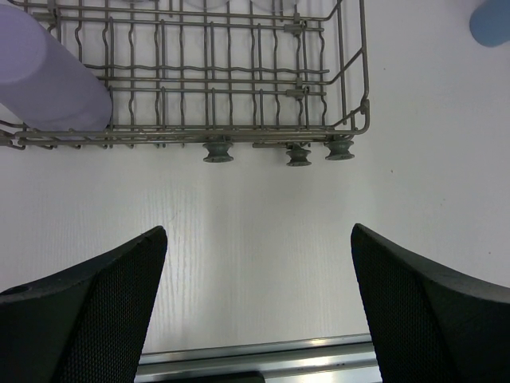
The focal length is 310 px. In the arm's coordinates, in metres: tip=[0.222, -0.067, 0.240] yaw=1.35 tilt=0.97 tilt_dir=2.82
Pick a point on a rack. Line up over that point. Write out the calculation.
Rack: at (227, 76)
Where the gripper would land: (232, 225)
Error right in the picture ≈ -0.008 m
Error up in the picture ≈ 0.182 m
Picture right, in the arm's axes = (cos(yaw), sin(yaw)) = (cos(1.35), sin(1.35)) = (0.219, 0.976)
Picture up, in the arm's axes = (-sin(yaw), cos(yaw)) = (-0.976, 0.219)
Move = error right × picture right + error up × picture up = -0.008 × (0.219, 0.976) + 0.182 × (-0.976, 0.219) = (-0.179, 0.032) m
Goal = tip + move = (0.222, -0.067) + (-0.179, 0.032) = (0.043, -0.035) m
Distance to move = √((-0.179)² + 0.032²) = 0.182 m
Lined up before the move (within 0.02 m)? 0.182 ≥ 0.02, so no
